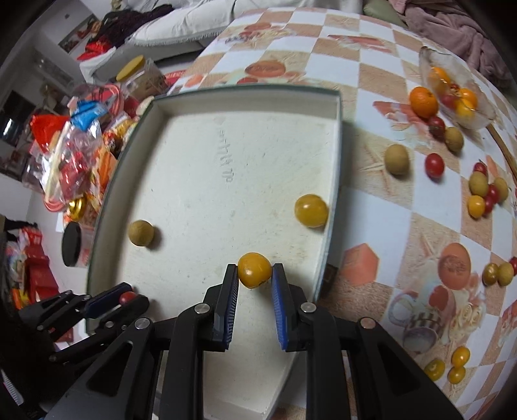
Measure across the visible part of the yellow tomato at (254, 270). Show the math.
Actual size ≈ 2.1 cm
Edges: (245, 254), (262, 284)
Size in the image = sqrt((262 - 245)^2 + (284 - 254)^2) = 34 px
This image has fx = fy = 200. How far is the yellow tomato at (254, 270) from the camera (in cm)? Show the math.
Depth = focal length * actual size / size in the image = 200 * 2.1 / 34 = 12.4 cm
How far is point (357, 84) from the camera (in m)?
0.162
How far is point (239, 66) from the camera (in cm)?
20.9
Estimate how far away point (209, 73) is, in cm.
22.1
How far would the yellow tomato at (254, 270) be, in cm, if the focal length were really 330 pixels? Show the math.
Depth = focal length * actual size / size in the image = 330 * 2.1 / 34 = 20.4 cm
